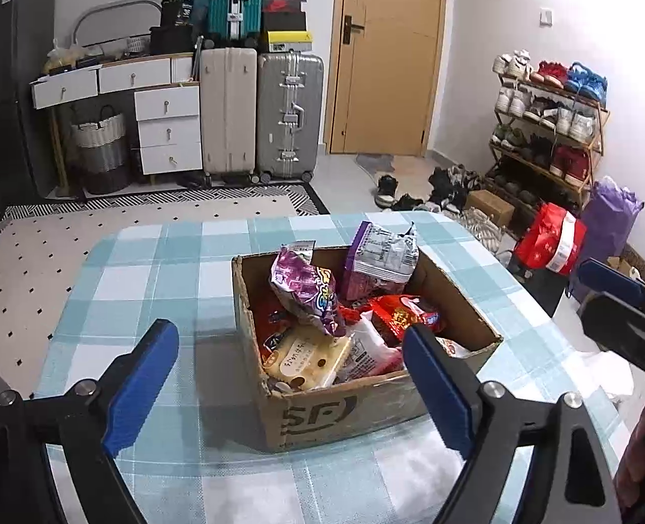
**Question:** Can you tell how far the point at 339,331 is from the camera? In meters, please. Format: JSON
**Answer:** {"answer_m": 0.248}

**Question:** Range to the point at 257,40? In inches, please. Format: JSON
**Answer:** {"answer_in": 51.1}

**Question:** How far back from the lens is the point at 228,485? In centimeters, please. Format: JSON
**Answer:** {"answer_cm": 20.1}

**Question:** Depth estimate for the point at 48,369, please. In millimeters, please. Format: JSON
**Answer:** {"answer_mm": 231}

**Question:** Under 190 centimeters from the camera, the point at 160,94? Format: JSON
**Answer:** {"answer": true}

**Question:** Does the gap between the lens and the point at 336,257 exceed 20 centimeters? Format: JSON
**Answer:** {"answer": true}

